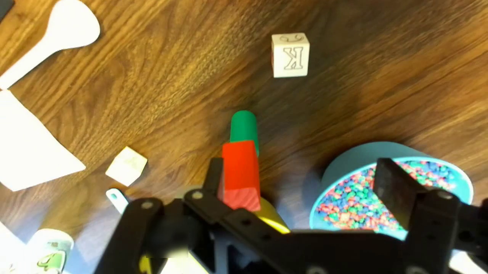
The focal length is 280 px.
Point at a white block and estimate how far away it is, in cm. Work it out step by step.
Location: (291, 61)
Endpoints: (290, 33), (291, 77)
Size in the image = √((291 - 290)² + (77 - 33)²) = 44 px
True size ≈ 4.0 cm
Distance from the camera = focal length × true size / size in the image = 280 × 4.0 / 44 = 25.5 cm
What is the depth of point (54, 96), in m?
0.30
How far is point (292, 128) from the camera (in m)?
0.33
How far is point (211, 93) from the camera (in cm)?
29.7
